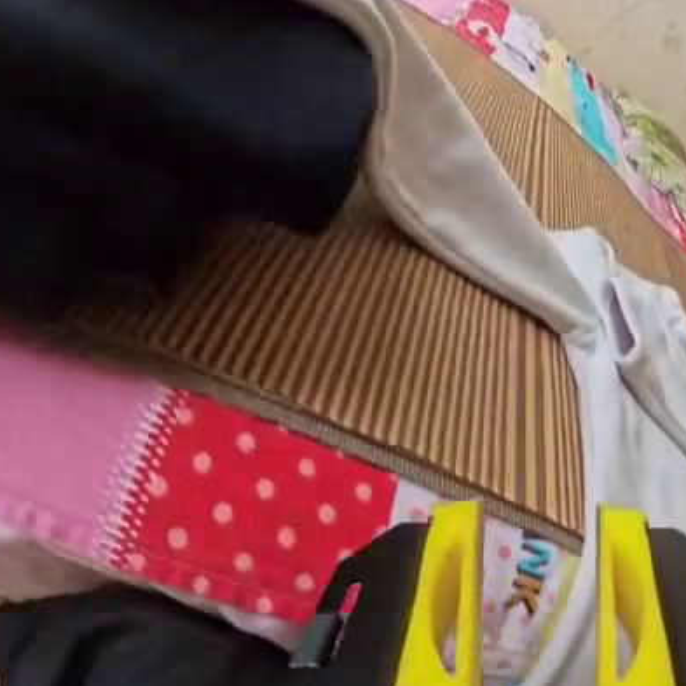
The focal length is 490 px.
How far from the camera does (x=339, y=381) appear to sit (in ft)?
0.996

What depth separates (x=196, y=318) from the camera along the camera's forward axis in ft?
0.978

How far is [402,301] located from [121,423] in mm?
209

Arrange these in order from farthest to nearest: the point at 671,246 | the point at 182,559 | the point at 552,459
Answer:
the point at 671,246, the point at 552,459, the point at 182,559

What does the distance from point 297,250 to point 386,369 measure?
10.9 centimetres

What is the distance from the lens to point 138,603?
24.1cm

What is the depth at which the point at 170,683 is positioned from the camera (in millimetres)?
210

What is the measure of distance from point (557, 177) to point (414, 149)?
455 mm

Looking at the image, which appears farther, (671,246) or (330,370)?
(671,246)

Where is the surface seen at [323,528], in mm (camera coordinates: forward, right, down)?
(253, -13, 94)

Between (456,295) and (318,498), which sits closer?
(318,498)

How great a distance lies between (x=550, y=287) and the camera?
0.439 meters

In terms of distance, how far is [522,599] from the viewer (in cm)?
27.3

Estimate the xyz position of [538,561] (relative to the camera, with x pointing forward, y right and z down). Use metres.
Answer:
(0.284, 0.124, 0.141)

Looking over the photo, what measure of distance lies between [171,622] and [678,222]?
138.1 centimetres

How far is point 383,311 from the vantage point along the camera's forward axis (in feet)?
1.174

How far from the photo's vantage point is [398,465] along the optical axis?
0.281 m

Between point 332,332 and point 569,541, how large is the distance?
0.214m

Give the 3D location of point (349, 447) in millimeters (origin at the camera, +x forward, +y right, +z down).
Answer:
(277, 3, 57)

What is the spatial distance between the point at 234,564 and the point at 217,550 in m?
0.011

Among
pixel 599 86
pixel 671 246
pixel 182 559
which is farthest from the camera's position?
pixel 599 86

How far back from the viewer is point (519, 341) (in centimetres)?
41.1

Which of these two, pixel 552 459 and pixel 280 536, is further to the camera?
pixel 552 459
